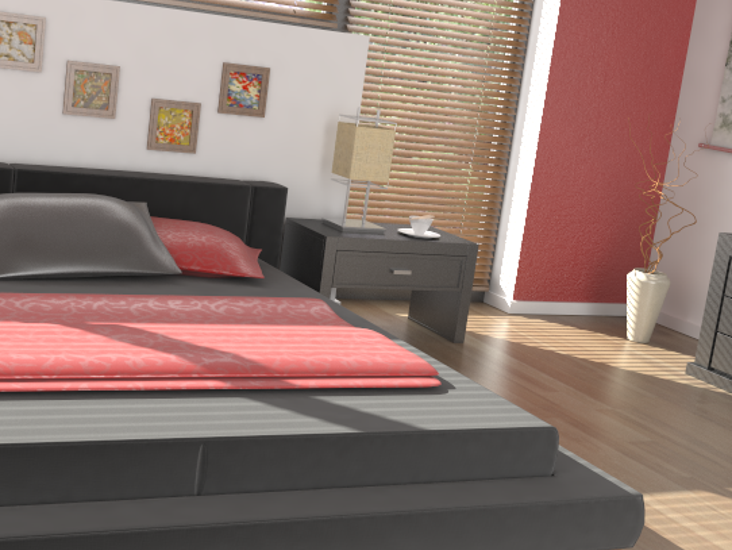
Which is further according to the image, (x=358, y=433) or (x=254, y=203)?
(x=254, y=203)

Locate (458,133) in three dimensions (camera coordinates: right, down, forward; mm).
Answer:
(434, -667, 5639)

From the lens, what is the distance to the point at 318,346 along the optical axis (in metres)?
3.18

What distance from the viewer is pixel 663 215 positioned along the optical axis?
601 cm

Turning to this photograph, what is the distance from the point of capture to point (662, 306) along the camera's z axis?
6.00 meters

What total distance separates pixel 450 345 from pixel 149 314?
6.09ft

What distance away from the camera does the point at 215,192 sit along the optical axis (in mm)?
4640

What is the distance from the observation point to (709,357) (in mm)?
4933

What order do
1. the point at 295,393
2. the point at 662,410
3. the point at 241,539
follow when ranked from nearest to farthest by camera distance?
the point at 241,539 < the point at 295,393 < the point at 662,410

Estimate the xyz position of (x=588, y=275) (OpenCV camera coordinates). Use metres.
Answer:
(1.10, 0.00, 5.93)

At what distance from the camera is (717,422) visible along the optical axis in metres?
4.35

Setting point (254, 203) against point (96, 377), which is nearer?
point (96, 377)

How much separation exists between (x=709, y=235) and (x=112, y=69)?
2.92m

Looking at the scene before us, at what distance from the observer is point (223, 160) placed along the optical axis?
190 inches

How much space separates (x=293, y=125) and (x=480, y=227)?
1266 mm

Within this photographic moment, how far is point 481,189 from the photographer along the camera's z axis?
18.9ft

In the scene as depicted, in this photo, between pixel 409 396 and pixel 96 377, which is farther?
pixel 409 396

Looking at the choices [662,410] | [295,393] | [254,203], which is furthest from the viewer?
[254,203]

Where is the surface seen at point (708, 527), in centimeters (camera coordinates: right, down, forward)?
(93, 69, 327)

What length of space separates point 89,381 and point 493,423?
957 mm

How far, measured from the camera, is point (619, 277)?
6.03 m

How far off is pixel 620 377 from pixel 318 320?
171 cm

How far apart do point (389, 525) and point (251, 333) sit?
2.73 feet
